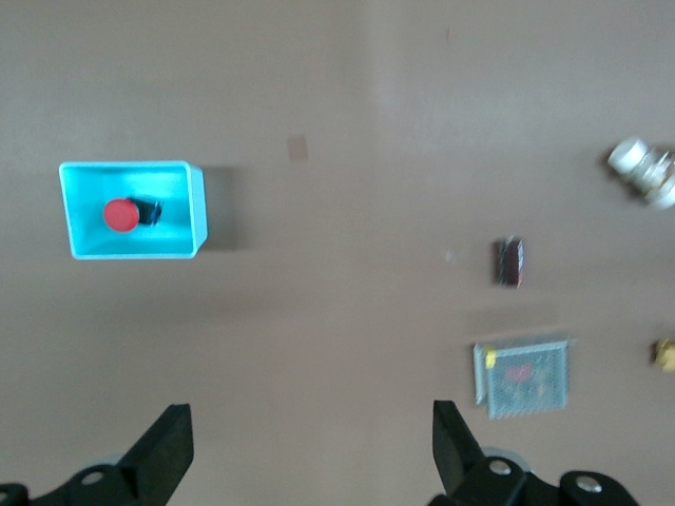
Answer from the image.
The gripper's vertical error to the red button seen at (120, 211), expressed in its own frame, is 3.5 inches up.
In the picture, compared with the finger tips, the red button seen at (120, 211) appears higher.
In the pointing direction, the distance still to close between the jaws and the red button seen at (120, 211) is 11.7 inches.
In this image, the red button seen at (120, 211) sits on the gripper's left.
